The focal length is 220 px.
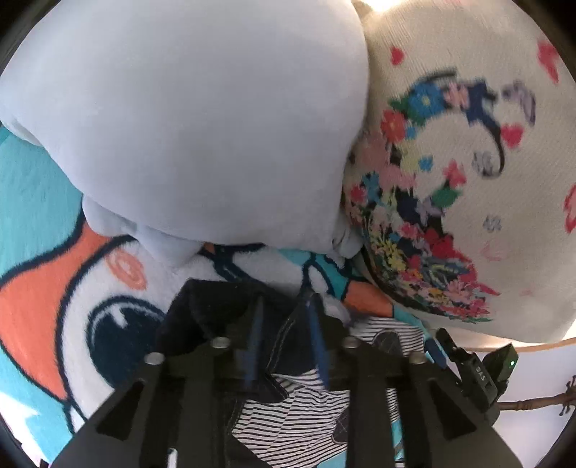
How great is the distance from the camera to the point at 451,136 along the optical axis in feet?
0.20

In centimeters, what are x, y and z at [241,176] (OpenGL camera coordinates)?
(-1.8, 2.7, -8.8)

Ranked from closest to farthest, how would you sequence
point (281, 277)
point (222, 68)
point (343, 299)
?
1. point (222, 68)
2. point (281, 277)
3. point (343, 299)

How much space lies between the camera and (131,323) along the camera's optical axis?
0.13 m

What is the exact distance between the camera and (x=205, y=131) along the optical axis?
64 millimetres

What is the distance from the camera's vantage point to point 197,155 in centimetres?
7.1

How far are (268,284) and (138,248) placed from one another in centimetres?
11.7

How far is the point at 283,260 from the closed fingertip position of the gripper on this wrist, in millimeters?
83

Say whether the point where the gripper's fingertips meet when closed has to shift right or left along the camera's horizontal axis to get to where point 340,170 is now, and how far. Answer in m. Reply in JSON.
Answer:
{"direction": "right", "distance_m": 0.030}

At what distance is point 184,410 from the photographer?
0.145 feet

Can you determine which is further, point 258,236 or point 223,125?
point 258,236

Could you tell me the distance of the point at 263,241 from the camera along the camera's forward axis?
157 mm

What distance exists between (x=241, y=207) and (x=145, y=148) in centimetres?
5.5

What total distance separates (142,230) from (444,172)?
18.1 centimetres

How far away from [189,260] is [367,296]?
0.759ft

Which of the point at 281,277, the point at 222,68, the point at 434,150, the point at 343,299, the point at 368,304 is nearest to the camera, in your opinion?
the point at 222,68

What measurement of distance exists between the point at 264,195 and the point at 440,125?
0.280 feet

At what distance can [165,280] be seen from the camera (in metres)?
0.15

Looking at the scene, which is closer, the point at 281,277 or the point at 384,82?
the point at 384,82

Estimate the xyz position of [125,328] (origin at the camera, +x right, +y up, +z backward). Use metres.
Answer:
(-0.119, -0.064, -0.124)

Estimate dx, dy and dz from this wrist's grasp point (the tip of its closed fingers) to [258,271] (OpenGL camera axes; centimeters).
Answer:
(-2.5, 0.8, -6.6)

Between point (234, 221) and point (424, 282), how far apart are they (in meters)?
0.13

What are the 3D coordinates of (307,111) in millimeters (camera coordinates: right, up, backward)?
(8, 46, -69)

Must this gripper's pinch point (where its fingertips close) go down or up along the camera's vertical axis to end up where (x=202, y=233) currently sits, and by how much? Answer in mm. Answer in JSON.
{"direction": "up", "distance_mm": 40}

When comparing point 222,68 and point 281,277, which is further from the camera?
point 281,277

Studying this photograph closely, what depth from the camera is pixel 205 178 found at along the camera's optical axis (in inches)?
3.28

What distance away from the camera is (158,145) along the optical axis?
0.06 meters
